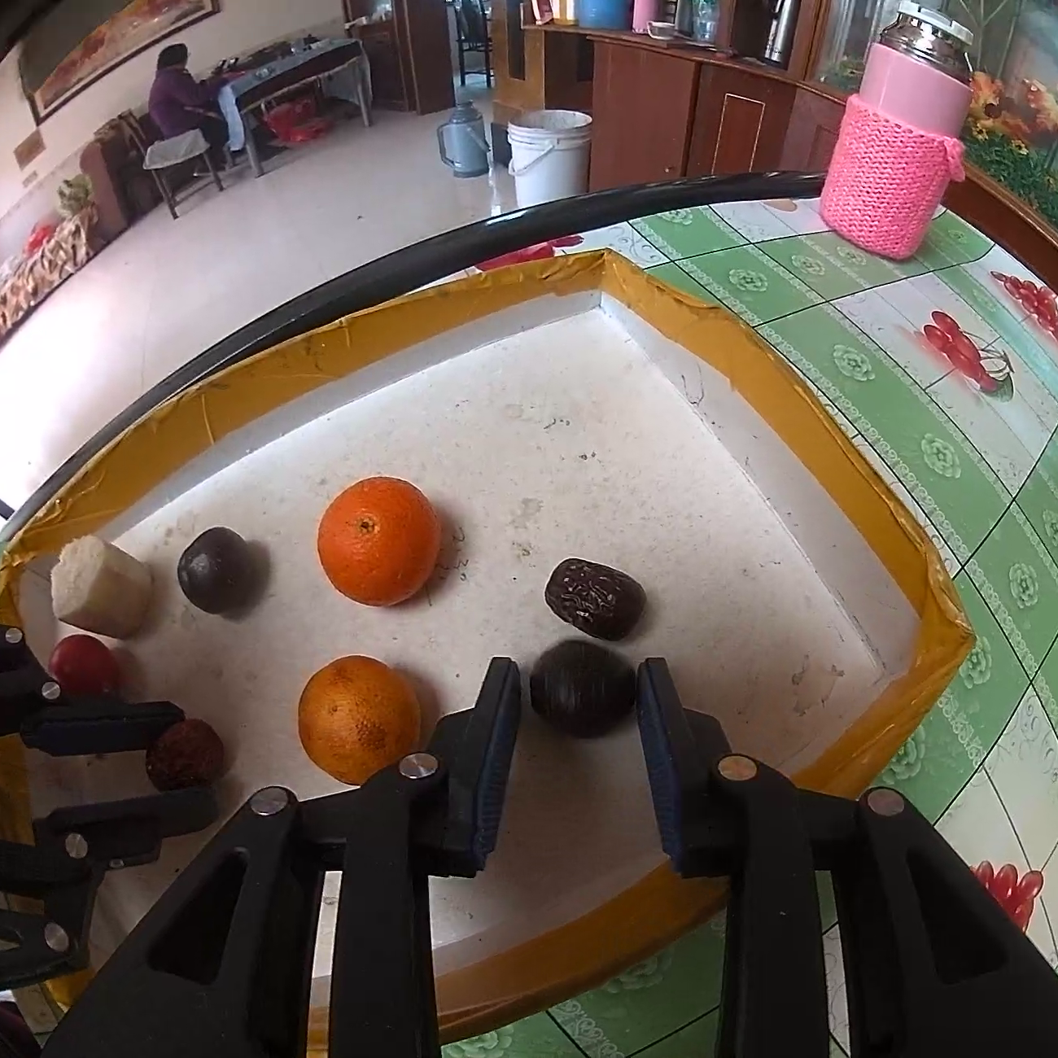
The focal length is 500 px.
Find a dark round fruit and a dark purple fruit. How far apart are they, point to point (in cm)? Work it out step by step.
Dark round fruit: at (580, 684), depth ≈ 11.6 cm
Dark purple fruit: at (589, 596), depth ≈ 12.5 cm
Difference in the image plane ≈ 2.0 cm
Depth difference = 12.5 − 11.6 = 0.9 cm
Total distance = √(difference in the image plane² + depth difference²) = √(2.0² + 0.9²) = 2.2 cm
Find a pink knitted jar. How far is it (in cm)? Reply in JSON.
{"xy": [893, 170], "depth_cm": 18.3}
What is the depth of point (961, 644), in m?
0.091
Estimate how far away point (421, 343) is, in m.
0.167
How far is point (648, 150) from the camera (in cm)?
105.6
